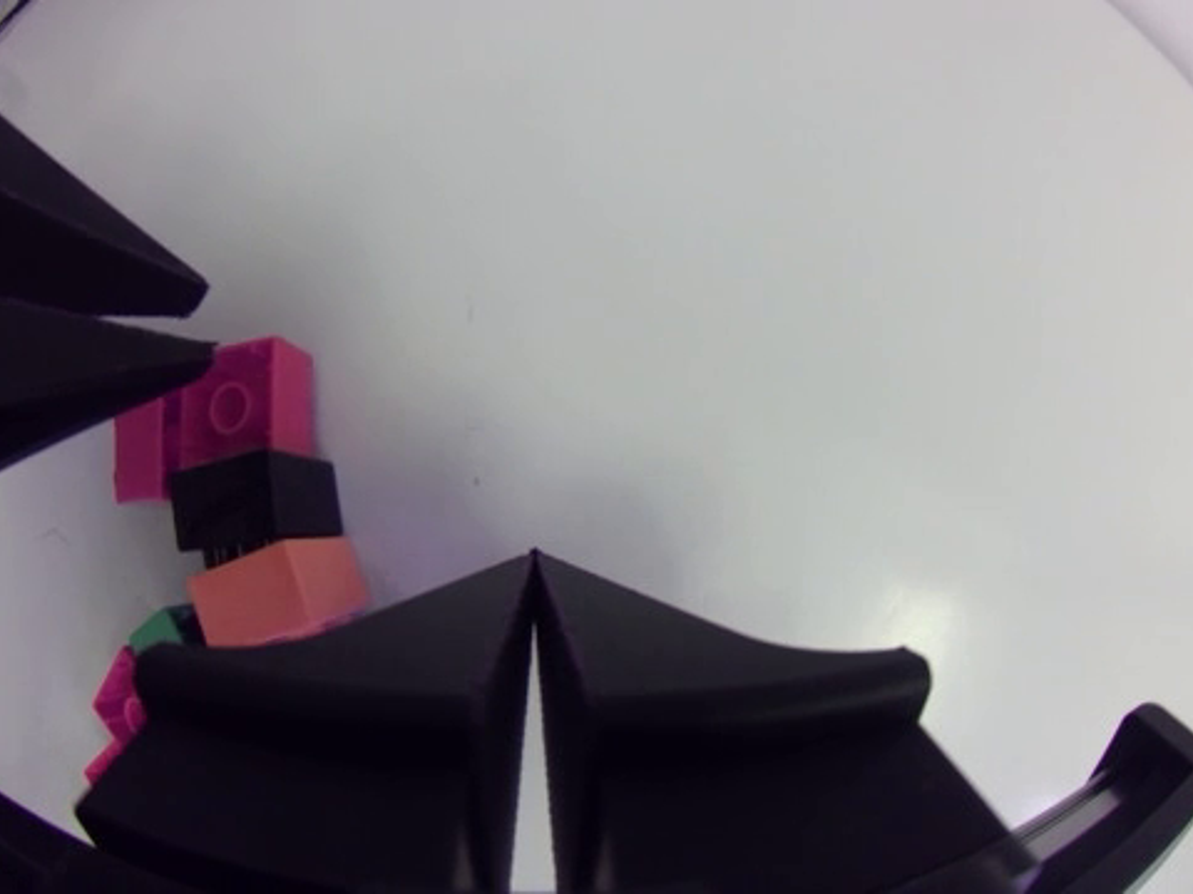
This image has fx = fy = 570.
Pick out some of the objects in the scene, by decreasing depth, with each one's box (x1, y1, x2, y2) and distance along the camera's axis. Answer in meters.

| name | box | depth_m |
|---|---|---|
| green toy brick | [129, 606, 204, 656] | 0.147 |
| pink toy brick | [179, 338, 313, 467] | 0.124 |
| pink toy brick | [114, 392, 181, 504] | 0.116 |
| pink toy brick | [189, 536, 368, 646] | 0.114 |

